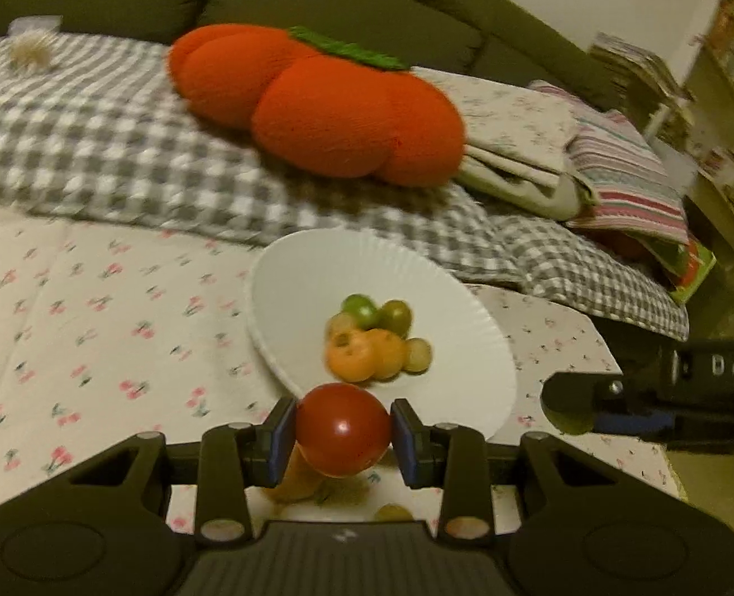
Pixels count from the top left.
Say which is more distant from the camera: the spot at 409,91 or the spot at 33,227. spot at 409,91
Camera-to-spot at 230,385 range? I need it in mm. 248
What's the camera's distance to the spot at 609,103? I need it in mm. 983
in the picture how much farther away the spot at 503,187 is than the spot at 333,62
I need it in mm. 241
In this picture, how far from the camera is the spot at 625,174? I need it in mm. 638
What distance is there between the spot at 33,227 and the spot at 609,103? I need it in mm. 1337
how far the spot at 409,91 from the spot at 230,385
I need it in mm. 341
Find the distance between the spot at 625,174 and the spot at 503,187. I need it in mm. 275
